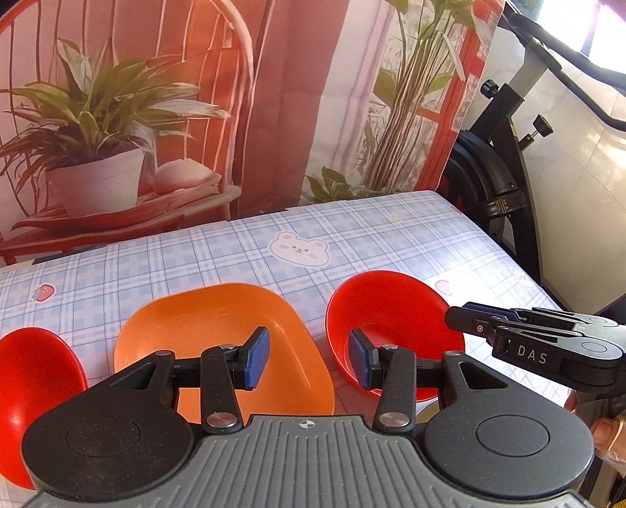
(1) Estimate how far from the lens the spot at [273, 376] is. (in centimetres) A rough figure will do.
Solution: Maybe 21 centimetres.
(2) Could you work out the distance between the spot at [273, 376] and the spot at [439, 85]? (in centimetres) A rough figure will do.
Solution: It comes to 56 centimetres.
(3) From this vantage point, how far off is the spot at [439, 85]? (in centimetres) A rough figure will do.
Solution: Depth: 45 centimetres.
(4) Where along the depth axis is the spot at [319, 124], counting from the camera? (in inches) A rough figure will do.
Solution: The depth is 17 inches.
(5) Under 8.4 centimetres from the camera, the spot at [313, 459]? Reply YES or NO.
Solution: YES
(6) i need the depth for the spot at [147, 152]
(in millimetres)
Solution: 321 millimetres or so.
